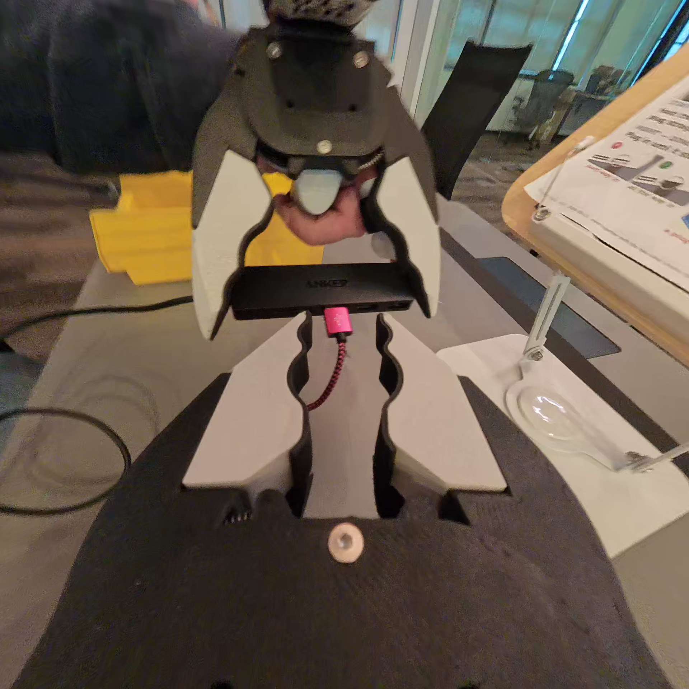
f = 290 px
Query: What's the camera's distance to the spot at pixel [459, 220] in centimeters? Leave out the unit.
Result: 66.6
Query: I'd like the distance from the camera to the spot at pixel [28, 153]. Report lengths in centimeters. Leave out the unit.
Result: 23.4
Query: Camera distance of the spot at pixel [243, 460] in centimeters? Leave out the unit.
Result: 6.7
Query: what is distance of the spot at pixel [98, 493] to the camera
Report lengths in centimeters. Leave out the unit.
Result: 22.2
